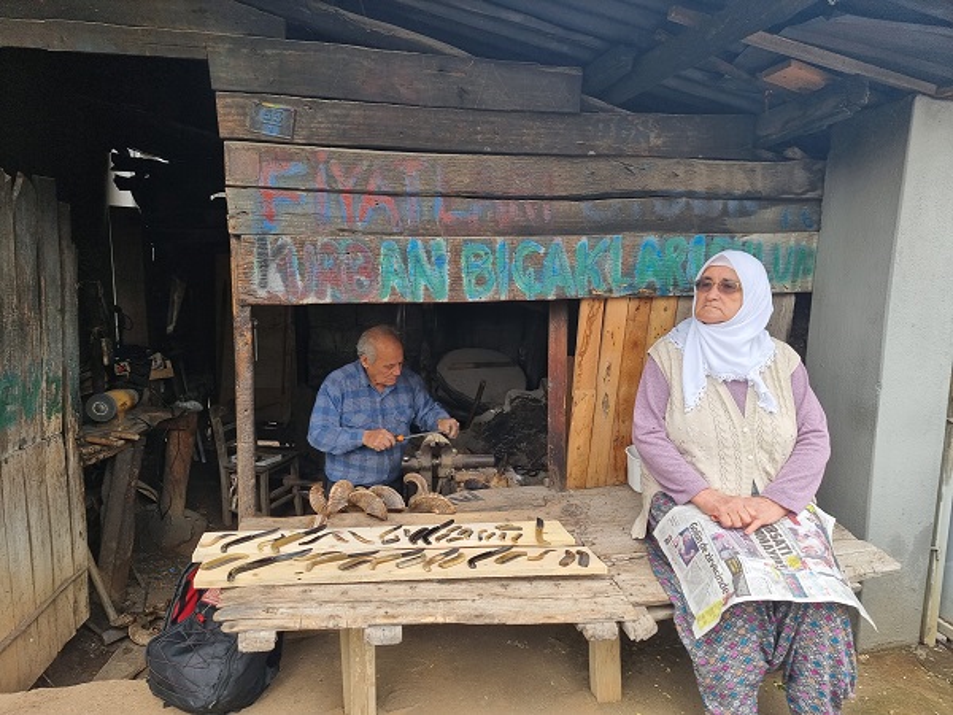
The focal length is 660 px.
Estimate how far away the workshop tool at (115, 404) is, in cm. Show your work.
Opposite edges: (85, 412), (138, 398)
Actual size across the line of sight ≈ 24.2 cm
Size in the image = √((138 - 85)² + (412 - 398)²) = 55 px
Distance = focal length × actual size / size in the image = 660 × 24.2 / 55 = 290.4 cm
